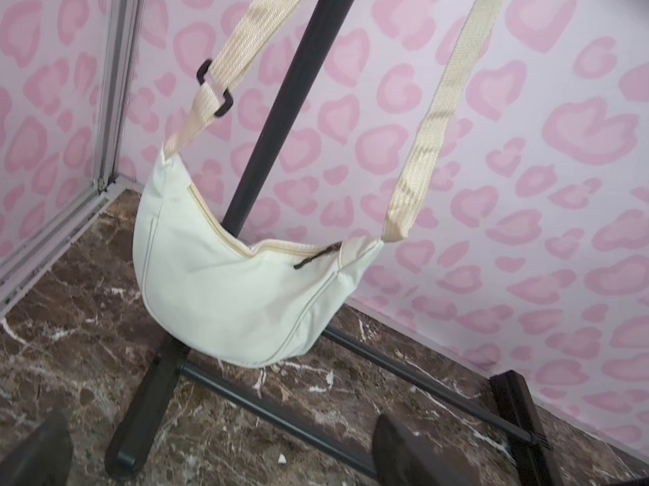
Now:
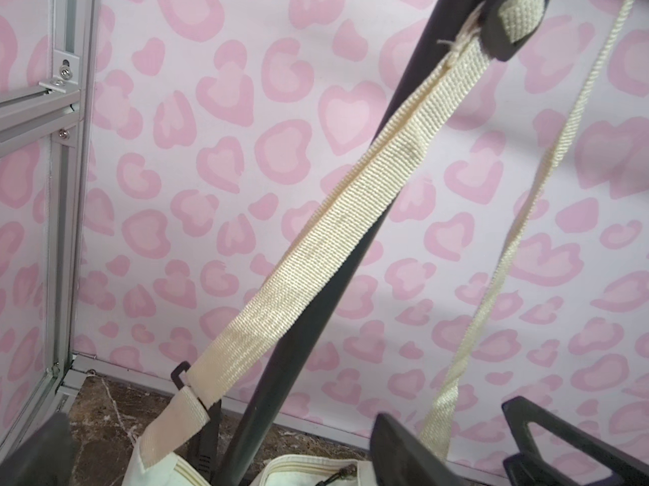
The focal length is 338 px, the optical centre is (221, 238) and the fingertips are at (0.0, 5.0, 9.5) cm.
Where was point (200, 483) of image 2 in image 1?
[207, 212]
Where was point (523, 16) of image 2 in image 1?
out of view
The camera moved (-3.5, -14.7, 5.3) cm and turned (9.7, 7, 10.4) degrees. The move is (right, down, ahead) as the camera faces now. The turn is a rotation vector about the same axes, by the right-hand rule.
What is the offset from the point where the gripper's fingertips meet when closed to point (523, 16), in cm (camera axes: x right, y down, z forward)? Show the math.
In image 1: out of view, so can't triangulate
Estimated depth ≈ 12.0 cm
Right of the camera ≈ 10.8 cm
Down from the camera ≈ -7.4 cm
Offset = (right, down, depth) − fingertips = (10.8, -7.4, 12.0) − (0.0, 5.0, 9.5) = (10.8, -12.4, 2.5) cm
Between the fingers? no
